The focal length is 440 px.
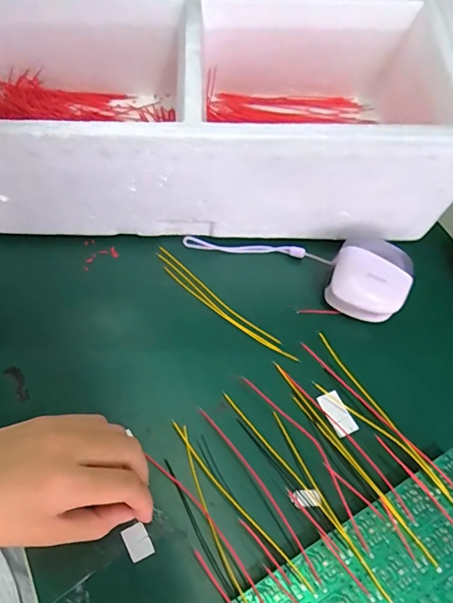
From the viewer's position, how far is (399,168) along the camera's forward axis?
0.32 m

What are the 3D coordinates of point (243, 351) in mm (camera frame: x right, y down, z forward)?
(11, 38, 333)

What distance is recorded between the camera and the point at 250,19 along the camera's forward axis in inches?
14.63

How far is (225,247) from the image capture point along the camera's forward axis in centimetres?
37.9

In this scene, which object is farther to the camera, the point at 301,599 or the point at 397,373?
the point at 397,373

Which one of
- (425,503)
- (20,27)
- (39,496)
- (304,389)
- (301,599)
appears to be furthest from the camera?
(20,27)

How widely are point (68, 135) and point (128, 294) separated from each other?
4.82 inches

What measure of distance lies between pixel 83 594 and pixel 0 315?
0.21 meters

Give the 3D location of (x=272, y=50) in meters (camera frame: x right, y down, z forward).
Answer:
(0.034, -0.208, 0.404)

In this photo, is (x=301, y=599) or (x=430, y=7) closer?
(x=301, y=599)

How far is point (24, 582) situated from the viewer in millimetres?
312

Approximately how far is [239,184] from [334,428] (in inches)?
7.13

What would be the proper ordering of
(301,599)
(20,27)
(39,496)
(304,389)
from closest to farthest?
(39,496), (301,599), (304,389), (20,27)

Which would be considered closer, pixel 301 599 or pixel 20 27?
pixel 301 599

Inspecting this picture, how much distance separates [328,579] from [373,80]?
40.2 cm

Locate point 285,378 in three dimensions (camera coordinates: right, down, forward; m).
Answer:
(0.041, 0.058, 0.329)

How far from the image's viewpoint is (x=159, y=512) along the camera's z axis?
0.27m

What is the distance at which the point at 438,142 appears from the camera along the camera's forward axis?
0.31 meters

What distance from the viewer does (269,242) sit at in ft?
1.25

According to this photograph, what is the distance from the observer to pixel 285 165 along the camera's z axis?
30.8 cm

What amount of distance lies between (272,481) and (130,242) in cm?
21.7

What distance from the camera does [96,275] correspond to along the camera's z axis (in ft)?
1.16

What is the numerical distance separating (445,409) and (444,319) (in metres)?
0.07
